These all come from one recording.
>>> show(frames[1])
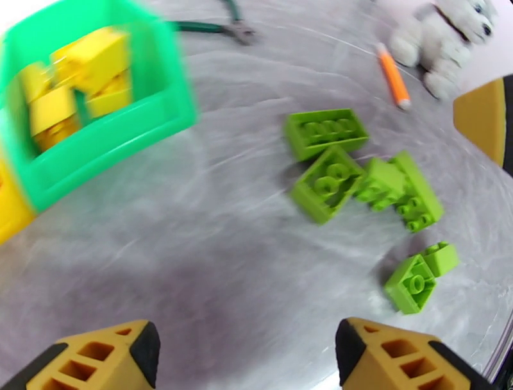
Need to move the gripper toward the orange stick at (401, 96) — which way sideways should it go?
right

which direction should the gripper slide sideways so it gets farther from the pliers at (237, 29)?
right

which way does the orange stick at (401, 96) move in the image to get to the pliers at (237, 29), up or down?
up

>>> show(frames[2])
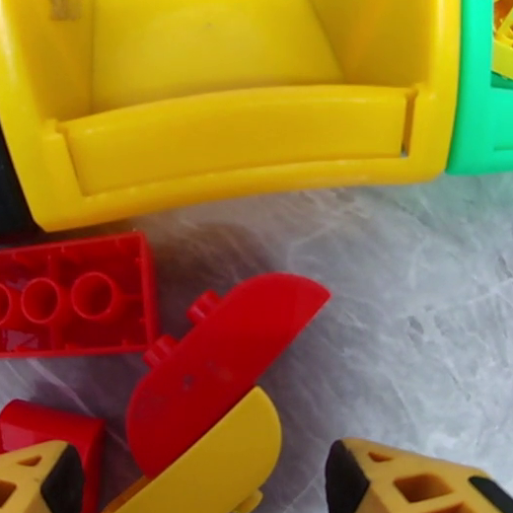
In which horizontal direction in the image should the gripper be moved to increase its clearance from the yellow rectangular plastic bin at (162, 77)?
right

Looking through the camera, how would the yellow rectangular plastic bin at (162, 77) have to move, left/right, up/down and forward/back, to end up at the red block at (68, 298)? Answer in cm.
2.2 to the left, 8.0 down and 3.5 back

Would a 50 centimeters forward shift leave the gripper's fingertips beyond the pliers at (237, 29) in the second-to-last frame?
yes

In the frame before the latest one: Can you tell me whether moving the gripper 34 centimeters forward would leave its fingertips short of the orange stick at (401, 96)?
no

